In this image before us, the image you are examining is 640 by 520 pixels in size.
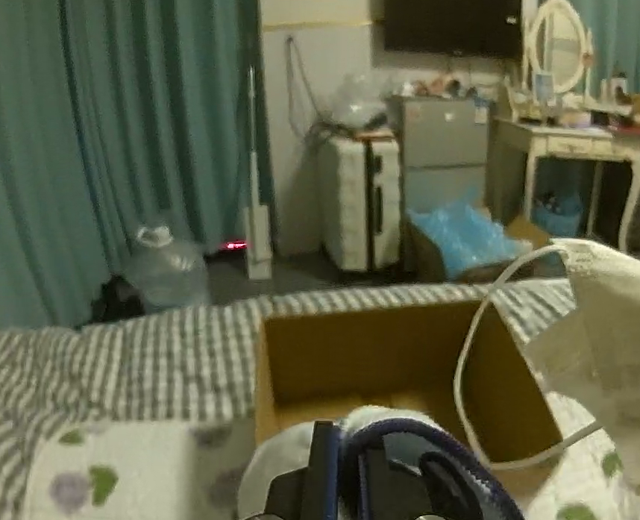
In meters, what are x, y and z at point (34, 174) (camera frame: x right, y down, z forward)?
(-1.084, -0.357, 1.497)

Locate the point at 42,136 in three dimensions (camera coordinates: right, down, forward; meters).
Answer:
(-1.104, -0.525, 1.561)

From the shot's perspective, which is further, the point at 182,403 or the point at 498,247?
the point at 498,247

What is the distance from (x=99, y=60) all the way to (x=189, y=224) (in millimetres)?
957

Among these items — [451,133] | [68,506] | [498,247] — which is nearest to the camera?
[68,506]

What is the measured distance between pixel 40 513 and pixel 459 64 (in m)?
2.286

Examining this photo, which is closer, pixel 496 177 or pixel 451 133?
pixel 451 133

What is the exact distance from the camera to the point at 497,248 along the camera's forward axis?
1548mm

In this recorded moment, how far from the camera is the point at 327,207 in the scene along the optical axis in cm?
206.6

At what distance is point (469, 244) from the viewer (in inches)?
62.25

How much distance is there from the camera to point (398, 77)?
2.040 meters

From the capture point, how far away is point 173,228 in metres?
2.156

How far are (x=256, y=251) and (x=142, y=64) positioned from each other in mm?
1068

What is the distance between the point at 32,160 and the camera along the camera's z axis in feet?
4.835

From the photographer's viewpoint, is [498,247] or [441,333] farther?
[498,247]

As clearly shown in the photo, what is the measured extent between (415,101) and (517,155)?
1.949ft

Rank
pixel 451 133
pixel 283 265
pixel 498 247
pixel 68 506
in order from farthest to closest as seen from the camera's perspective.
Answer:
pixel 283 265, pixel 451 133, pixel 498 247, pixel 68 506

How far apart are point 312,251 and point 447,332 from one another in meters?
1.925

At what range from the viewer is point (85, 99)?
1855 mm

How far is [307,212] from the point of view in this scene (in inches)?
89.37

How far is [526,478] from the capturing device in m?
0.268

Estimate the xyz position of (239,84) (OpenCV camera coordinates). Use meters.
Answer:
(-0.386, -0.840, 2.062)

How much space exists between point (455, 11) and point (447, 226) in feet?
3.623
